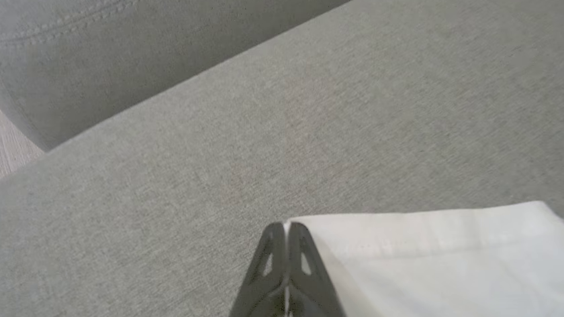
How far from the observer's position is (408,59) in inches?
7.38

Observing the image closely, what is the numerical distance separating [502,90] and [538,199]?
6.1 centimetres

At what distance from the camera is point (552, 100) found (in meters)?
0.17

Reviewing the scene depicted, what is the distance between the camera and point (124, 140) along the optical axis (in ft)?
0.59

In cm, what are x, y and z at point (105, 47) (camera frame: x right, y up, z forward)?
(-15.0, 9.4, 28.1)

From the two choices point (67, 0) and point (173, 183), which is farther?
point (67, 0)

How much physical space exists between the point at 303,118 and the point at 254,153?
0.105 feet

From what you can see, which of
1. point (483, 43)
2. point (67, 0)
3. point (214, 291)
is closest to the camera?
point (214, 291)

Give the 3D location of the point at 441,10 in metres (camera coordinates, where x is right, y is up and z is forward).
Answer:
(0.096, 0.089, 0.201)

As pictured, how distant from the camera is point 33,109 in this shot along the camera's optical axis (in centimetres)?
29.0

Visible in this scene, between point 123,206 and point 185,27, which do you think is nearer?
point 123,206

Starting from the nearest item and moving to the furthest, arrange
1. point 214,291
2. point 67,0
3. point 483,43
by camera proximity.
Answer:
point 214,291, point 483,43, point 67,0

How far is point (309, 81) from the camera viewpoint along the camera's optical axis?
188mm

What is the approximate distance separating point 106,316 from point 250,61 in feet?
0.50

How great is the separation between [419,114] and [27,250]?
8.14 inches

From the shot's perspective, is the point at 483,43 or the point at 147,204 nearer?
the point at 147,204

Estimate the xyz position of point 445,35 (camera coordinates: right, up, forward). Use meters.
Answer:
(0.094, 0.072, 0.193)

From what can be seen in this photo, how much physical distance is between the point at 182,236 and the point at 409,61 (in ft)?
0.50

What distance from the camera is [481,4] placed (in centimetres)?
20.2

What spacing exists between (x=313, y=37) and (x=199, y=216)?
0.413ft

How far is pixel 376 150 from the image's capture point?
0.16 m

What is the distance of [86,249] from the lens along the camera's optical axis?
152mm

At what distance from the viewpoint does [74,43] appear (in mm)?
272
